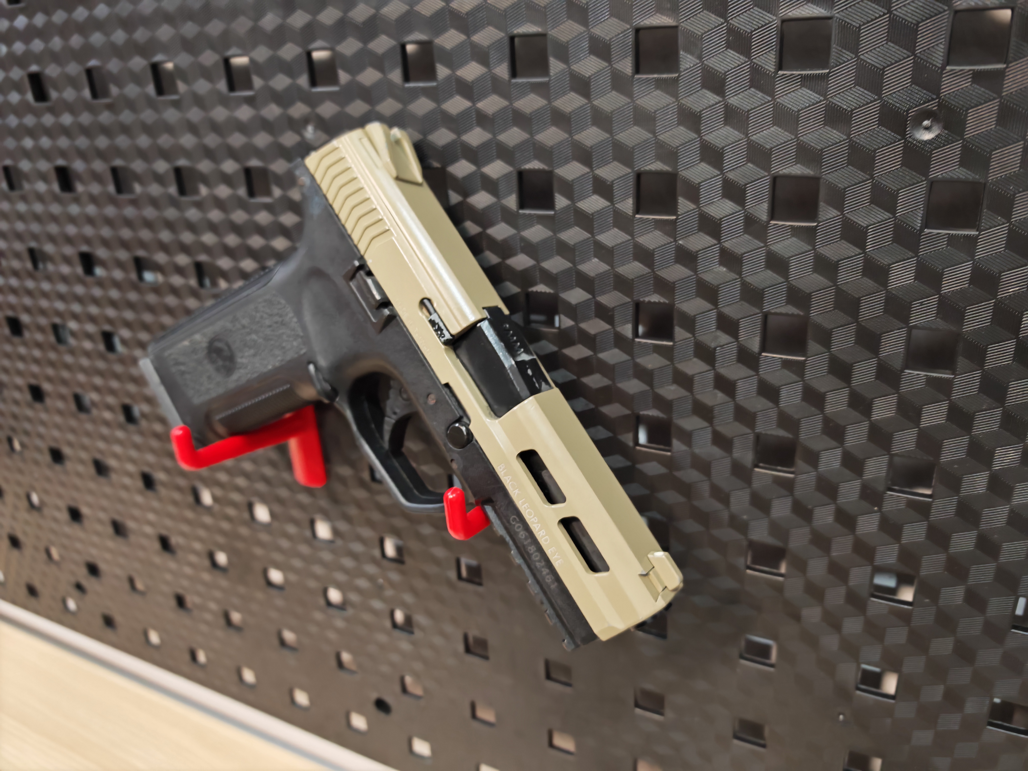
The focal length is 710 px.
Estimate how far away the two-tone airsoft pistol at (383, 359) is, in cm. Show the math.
Opposite edges: (307, 156), (610, 637)
True size ≈ 20.1 cm
Size in the image = √((610 − 307)² + (637 − 156)²) = 568 px
Depth = focal length × true size ÷ size in the image = 710 × 20.1 ÷ 568 = 25.1 cm
